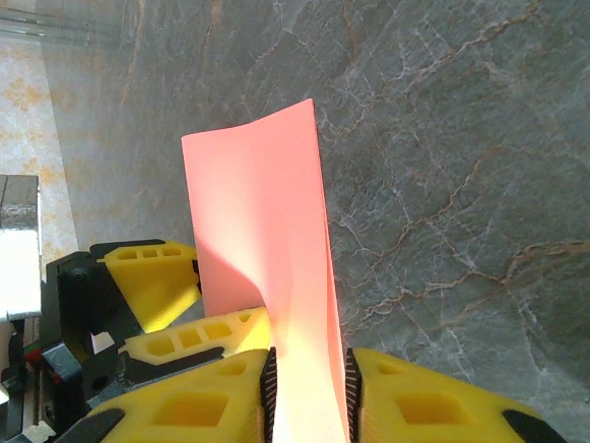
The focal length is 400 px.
How much distance separates the camera from the curled sheet at 261,211? In cm, please. Answer: about 18.5 centimetres
Range to the spot at 585,143? In cm, please. Answer: about 8.1 centimetres
I want to know how far the spot at 80,209 is from the camera. In cm, please. Answer: about 56.2 centimetres
Give me the range from the camera to the spot at 532,406. In cm, please. Answer: about 9.7 centimetres
quick q: the spot at 475,407 farther from cam than the spot at 351,1? Answer: no
The spot at 387,401: less than 14 centimetres from camera? Answer: yes
What's the camera's distance to the spot at 554,347? In cm, please. Answer: about 9.1 centimetres
